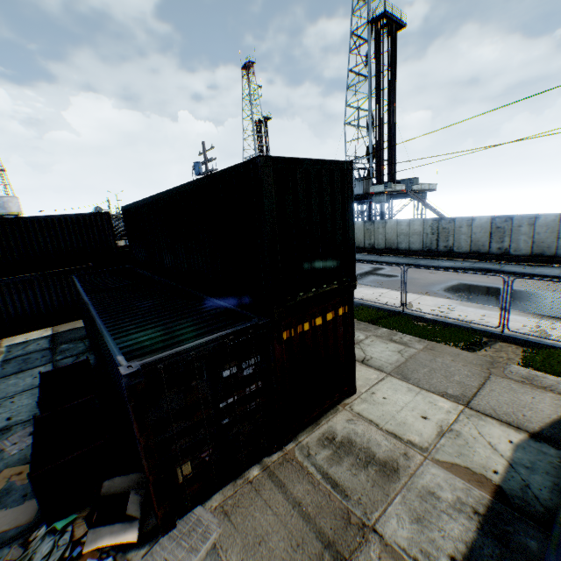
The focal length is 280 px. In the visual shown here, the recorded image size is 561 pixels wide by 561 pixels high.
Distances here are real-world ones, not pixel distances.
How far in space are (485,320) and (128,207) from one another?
16.3m

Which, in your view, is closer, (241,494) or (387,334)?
(241,494)

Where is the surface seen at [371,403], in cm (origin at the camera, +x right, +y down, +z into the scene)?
(236, 321, 730)

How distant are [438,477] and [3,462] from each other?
30.9 ft

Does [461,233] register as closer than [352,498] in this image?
No

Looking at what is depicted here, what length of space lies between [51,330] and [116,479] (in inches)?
531

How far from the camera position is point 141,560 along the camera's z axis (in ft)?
14.2

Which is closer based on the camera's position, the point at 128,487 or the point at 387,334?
the point at 128,487

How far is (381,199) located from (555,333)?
25.2 metres

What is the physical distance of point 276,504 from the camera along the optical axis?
4.99m

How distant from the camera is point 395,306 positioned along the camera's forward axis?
13.4 metres

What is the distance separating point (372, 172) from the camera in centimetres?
3538

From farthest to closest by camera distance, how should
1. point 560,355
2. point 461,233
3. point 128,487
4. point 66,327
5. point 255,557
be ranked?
point 461,233 > point 66,327 > point 560,355 > point 128,487 > point 255,557

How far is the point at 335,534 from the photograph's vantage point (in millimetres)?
4453

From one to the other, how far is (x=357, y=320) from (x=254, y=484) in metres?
8.88

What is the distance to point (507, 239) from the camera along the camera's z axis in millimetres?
20312

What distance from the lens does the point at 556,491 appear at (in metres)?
4.79

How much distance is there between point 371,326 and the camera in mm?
11906

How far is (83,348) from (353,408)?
11.7 metres

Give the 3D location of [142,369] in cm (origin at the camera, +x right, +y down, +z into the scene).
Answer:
(-205, 132, 417)

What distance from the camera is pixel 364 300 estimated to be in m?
14.8

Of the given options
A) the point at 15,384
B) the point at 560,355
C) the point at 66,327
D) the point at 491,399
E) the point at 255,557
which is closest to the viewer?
the point at 255,557

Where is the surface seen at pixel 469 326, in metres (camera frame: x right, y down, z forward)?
(7.48, 1.82, 11.10)
